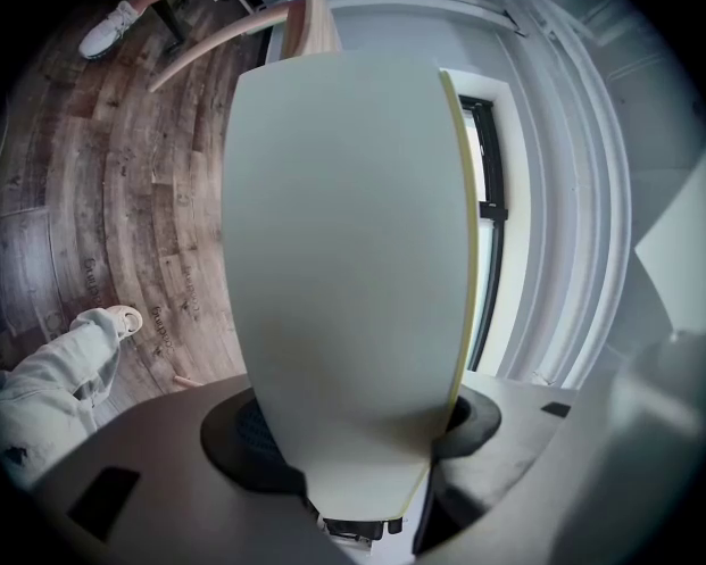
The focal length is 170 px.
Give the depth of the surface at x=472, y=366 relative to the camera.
136cm.

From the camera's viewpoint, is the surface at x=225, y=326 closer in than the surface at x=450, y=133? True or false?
False.

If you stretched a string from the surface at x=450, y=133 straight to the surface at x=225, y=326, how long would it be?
101cm.

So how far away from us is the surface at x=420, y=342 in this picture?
6cm.

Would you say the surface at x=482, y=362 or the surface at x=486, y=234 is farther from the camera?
The surface at x=482, y=362.

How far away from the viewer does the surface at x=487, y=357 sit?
122cm.

